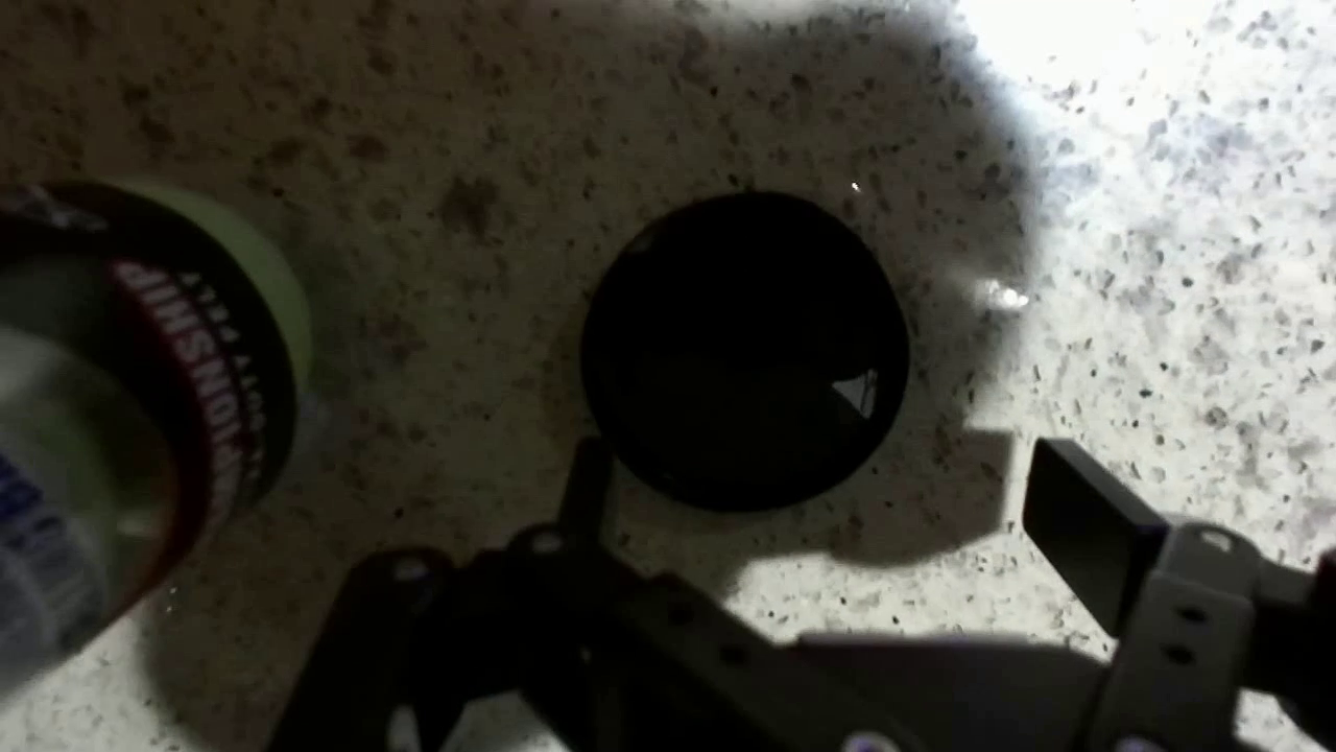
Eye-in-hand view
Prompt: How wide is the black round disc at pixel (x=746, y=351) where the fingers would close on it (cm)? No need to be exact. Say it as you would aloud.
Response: Eight centimetres

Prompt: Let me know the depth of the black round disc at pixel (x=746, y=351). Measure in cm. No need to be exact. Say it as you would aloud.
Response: Eighteen centimetres

